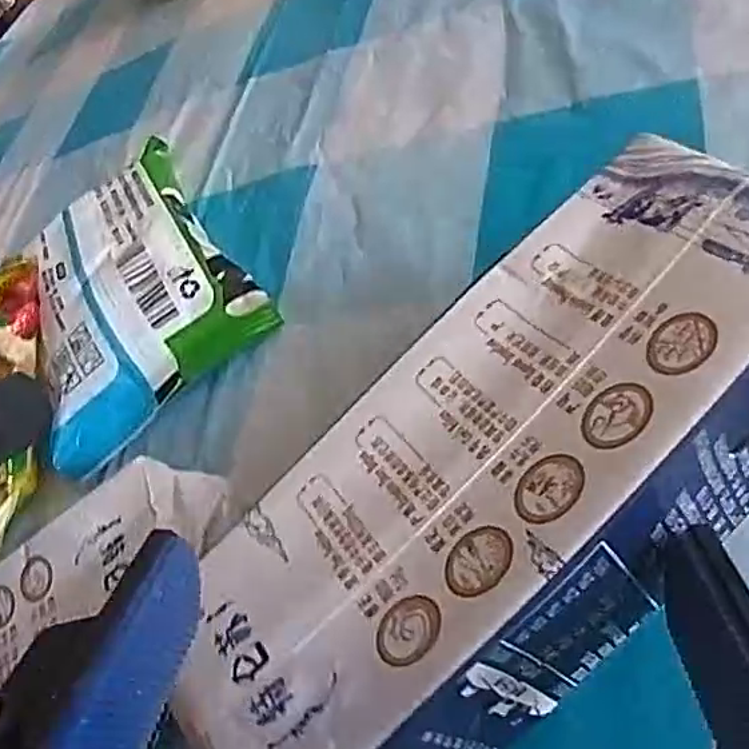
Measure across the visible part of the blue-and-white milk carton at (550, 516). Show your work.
Real size ≈ 6.0 cm
Edge pixels: (398, 364), (647, 613)
Size in pixels = sqrt((647 - 398)^2 + (613 - 364)^2) = 352 px
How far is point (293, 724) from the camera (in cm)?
11.2
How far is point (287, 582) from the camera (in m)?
0.128
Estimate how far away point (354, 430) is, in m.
0.142
